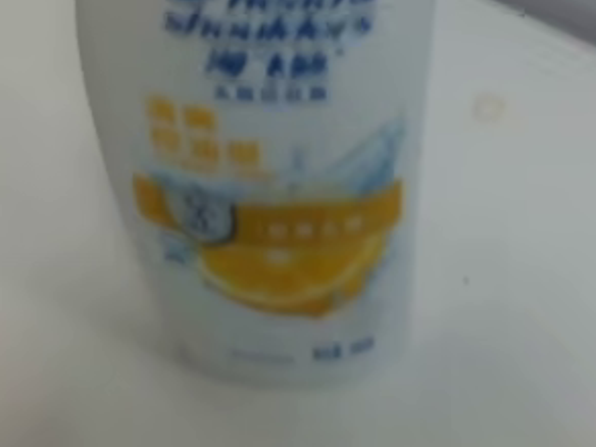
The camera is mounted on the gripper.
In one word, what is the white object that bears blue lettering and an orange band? Bottle
How far does point <443, 301> lie from the point of view of this shot, in millimeters? Roughly is fine. 299mm
What distance is the bottle located at <270, 76> from the camera at, in millimeters? Roughly is fine. 194mm
Compared with point <45, 72>, is point <127, 182> closer to the camera? Yes or no? Yes
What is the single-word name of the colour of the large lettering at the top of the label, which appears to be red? Blue
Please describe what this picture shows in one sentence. The picture is a blurry close-up of a white bottle with blue and orange lettering and an image of a sliced orange citrus fruit on its front, set against a pale surface.
Give me the direct distance from point <21, 421> to the bottle located at <270, 76>. (Unit: millimeters) Roughly is fine. 125mm
